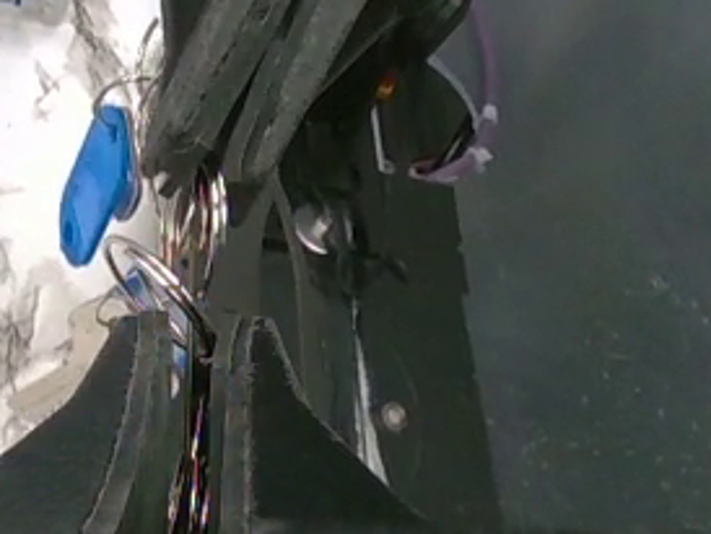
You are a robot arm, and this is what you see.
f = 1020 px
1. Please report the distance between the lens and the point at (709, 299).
587 mm.
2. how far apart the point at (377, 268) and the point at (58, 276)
156 mm.
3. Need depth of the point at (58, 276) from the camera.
432 mm.
